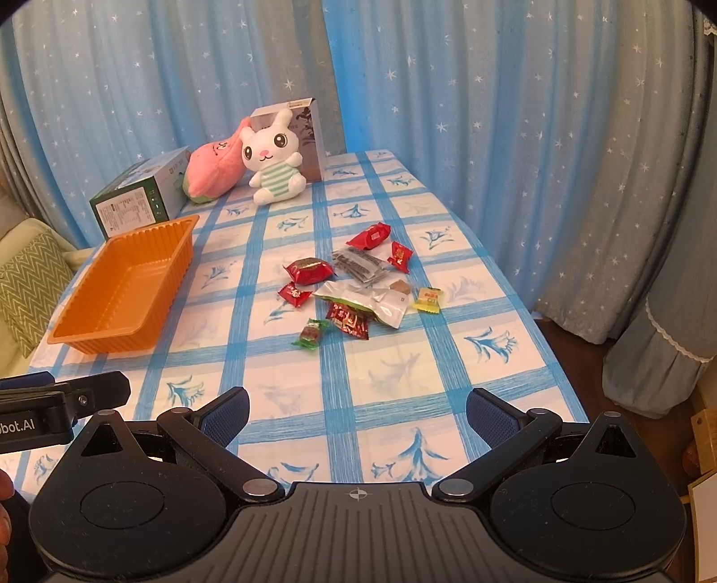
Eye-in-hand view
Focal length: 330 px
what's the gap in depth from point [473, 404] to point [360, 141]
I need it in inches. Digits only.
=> 29.6
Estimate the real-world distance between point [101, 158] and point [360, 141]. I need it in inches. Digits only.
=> 39.4
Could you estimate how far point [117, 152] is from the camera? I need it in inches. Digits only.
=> 35.2
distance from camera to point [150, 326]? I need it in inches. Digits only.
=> 14.6
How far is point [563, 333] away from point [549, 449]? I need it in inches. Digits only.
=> 58.0
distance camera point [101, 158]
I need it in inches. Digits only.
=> 36.0
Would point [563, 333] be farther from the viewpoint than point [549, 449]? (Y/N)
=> Y
